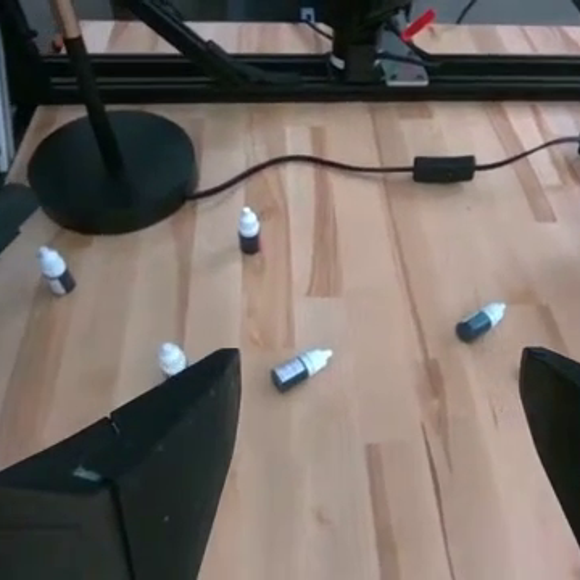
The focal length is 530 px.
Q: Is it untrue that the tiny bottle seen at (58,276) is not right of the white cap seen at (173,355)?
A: no
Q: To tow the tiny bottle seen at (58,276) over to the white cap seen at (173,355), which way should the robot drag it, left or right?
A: right
